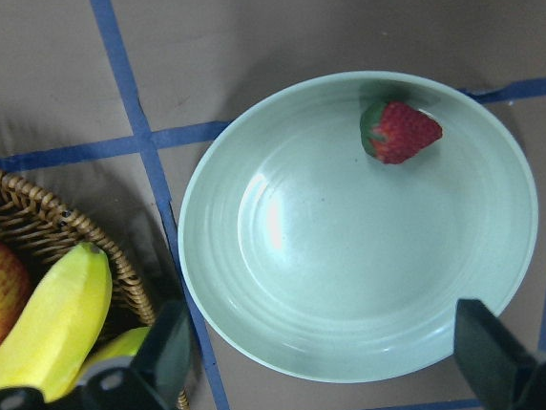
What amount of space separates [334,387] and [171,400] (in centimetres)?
23.8

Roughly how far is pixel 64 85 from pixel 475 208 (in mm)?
233

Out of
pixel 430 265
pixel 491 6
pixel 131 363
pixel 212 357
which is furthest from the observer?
pixel 212 357

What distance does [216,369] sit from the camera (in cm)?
32.7

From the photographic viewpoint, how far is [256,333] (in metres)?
0.28

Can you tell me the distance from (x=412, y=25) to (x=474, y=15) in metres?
0.03

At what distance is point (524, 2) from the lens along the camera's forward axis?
0.682ft

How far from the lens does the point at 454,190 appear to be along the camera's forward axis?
0.25 meters

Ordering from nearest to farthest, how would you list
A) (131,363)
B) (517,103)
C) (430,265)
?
(131,363) → (517,103) → (430,265)

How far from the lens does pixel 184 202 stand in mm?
235

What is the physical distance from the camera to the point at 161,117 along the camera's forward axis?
0.24 m

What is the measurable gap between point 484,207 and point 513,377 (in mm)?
158

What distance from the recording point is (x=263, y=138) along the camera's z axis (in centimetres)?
22.9

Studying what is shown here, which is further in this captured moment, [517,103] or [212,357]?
[212,357]

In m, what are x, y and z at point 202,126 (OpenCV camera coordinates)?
(-0.038, -0.042, 0.243)

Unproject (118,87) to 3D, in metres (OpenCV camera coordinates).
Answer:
(-0.080, -0.061, 0.235)

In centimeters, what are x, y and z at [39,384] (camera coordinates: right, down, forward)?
(-11.3, 8.7, 22.0)

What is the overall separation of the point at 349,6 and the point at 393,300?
0.18 metres

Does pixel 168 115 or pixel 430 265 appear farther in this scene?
pixel 430 265

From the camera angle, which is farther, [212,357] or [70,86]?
[212,357]

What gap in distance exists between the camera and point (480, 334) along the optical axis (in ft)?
0.40

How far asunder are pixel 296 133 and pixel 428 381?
22.0 centimetres

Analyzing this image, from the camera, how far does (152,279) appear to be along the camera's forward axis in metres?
0.29
